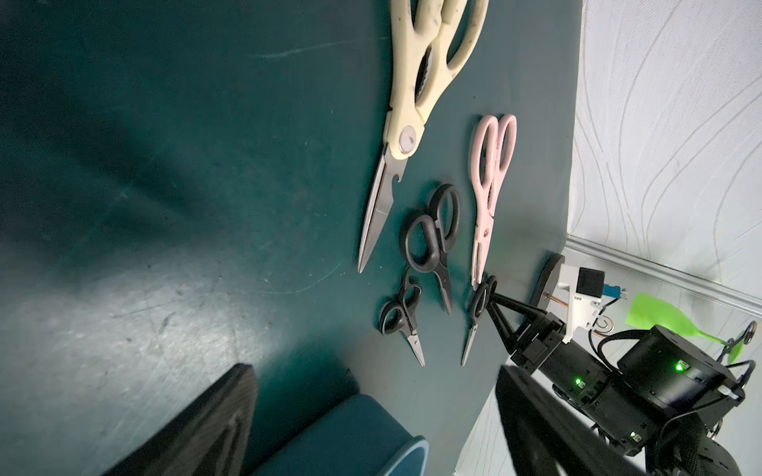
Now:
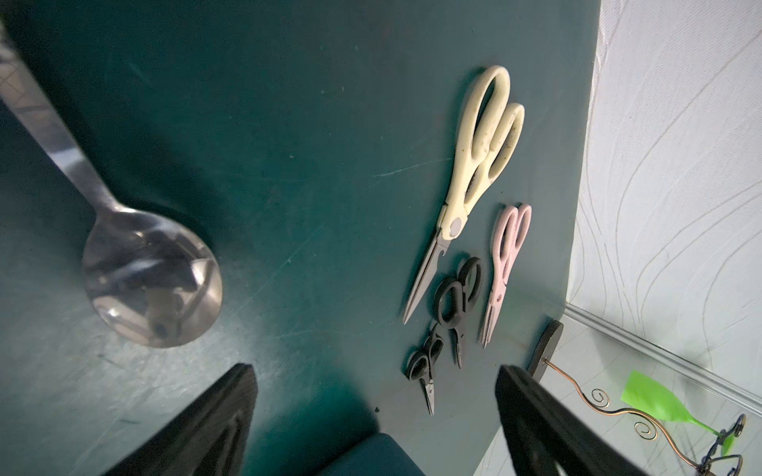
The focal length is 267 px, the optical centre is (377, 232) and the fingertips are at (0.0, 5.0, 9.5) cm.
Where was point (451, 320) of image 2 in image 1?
[428, 262]
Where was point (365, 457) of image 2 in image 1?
[346, 420]
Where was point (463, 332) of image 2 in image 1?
[445, 274]
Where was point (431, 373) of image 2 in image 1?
[412, 323]
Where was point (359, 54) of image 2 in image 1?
out of view
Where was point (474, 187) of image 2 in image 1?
[428, 82]
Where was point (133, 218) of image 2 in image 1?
out of view
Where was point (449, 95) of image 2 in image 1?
out of view
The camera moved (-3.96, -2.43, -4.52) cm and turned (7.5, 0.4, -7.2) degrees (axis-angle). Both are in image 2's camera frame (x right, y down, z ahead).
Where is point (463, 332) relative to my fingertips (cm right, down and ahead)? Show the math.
In image 1: (445, 274)
Lens distortion: small
With the camera's turn undone = (445, 274) rotated by (-7.5, -0.4, 7.2) degrees = (437, 319)
Parallax in x = 437 - 463 = -26 px
Pixels from centre = 437 - 377 = 60 px
Depth = (focal length × move right - pixels from centre × move ahead) / parallax = (267 × (-3.96) - 60 × (-4.52)) / (-26) = (-1057.32 - (-271.2)) / (-26) = -786.12 / (-26) = 30.2 cm
Right of the camera ≈ 9.7 cm
Down from the camera ≈ 10.7 cm
From the fingertips = (right, down, depth) - fingertips = (9.7, 10.7, 30.2) - (0.0, 5.0, 9.5) = (9.7, 5.7, 20.7) cm
Would closing now pinch that exact spot? no
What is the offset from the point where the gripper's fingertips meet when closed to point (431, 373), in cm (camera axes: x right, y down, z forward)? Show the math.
In image 1: (412, 323)
Lens distortion: small
With the camera's turn undone = (412, 323) rotated by (-7.5, -0.4, 7.2) degrees = (397, 368)
Parallax in x = 397 - 431 = -34 px
Pixels from centre = 397 - 377 = 20 px
Depth = (focal length × move right - pixels from centre × move ahead) / parallax = (267 × (-3.96) - 20 × (-4.52)) / (-34) = (-1057.32 - (-90.4)) / (-34) = -966.92 / (-34) = 28.4 cm
Right of the camera ≈ 5.8 cm
Down from the camera ≈ 14.1 cm
From the fingertips = (right, down, depth) - fingertips = (5.8, 14.1, 28.4) - (0.0, 5.0, 9.5) = (5.8, 9.1, 18.9) cm
Would closing now pinch that exact spot? no
